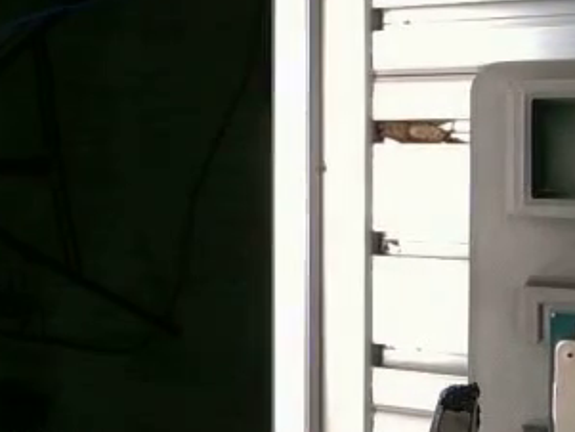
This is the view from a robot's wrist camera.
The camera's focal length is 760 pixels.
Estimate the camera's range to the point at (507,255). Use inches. Roughly 8.0 inches from the viewpoint.
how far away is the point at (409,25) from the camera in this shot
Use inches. Looks like 8.4 inches.
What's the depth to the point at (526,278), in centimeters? 20.1 centimeters.
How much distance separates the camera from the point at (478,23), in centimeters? About 21.0 centimeters.
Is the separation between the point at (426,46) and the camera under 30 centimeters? yes
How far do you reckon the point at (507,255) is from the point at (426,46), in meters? Estimated: 0.061 meters.
